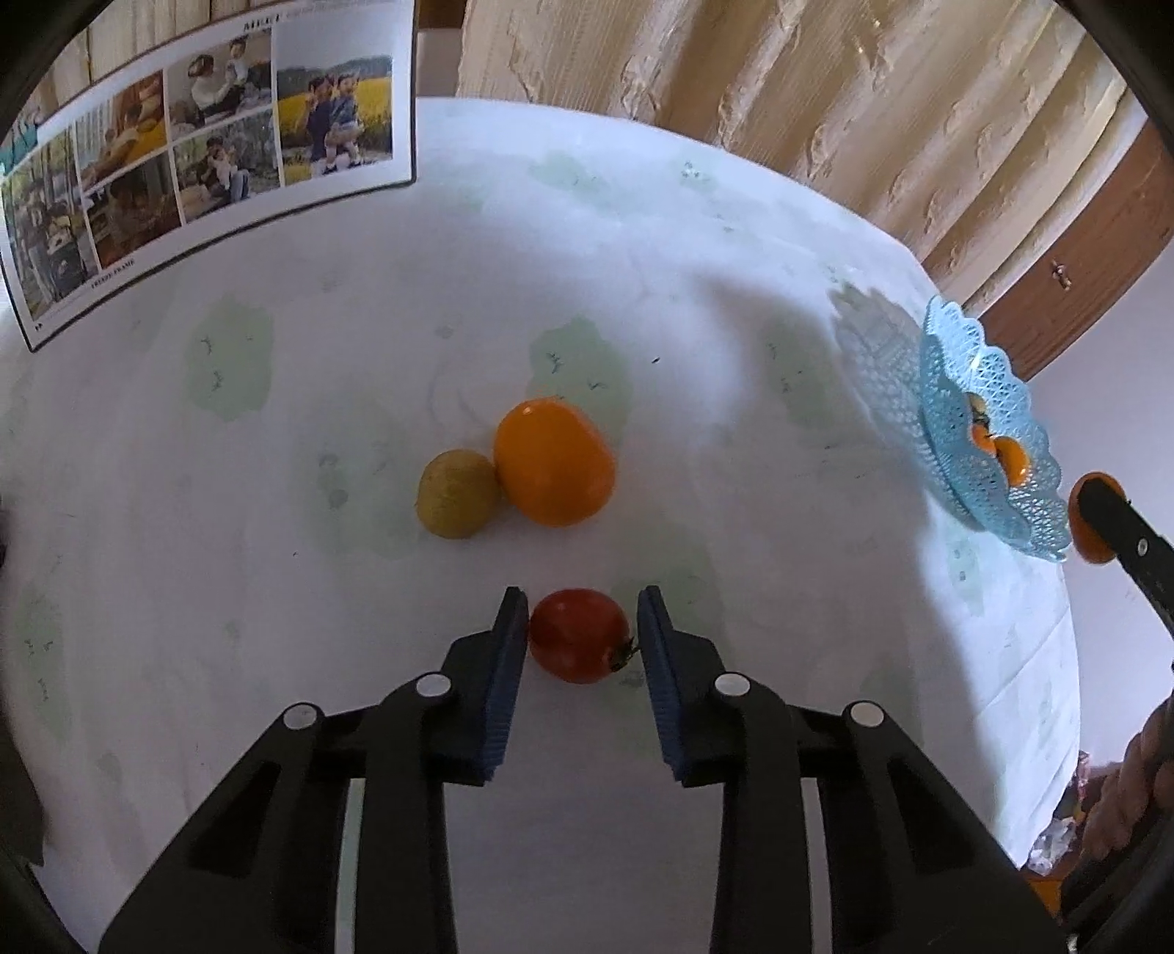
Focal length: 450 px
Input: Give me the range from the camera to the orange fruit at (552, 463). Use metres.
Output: 0.132 metres
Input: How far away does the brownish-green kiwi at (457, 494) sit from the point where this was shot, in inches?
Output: 5.0 inches
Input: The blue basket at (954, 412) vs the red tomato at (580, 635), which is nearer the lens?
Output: the red tomato
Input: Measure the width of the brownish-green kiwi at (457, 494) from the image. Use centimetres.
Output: 2.6 centimetres
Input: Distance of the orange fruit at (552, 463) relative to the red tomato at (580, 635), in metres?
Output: 0.050 metres
